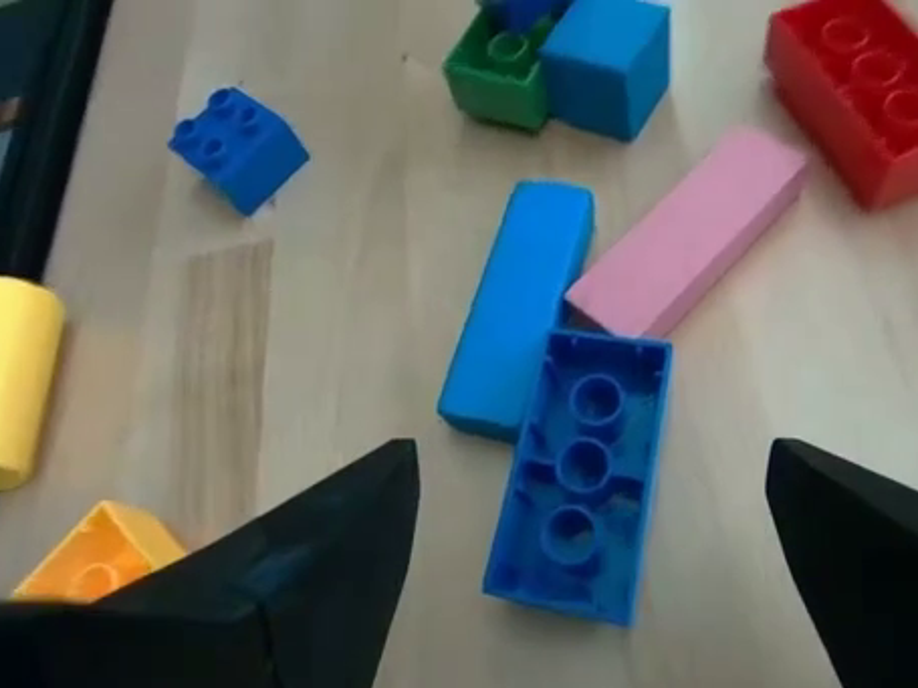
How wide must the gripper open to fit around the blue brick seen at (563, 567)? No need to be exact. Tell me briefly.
3 cm
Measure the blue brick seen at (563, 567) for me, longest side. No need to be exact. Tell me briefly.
About 6 cm, I think.
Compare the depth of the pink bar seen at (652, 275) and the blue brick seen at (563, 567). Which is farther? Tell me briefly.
It's the pink bar.
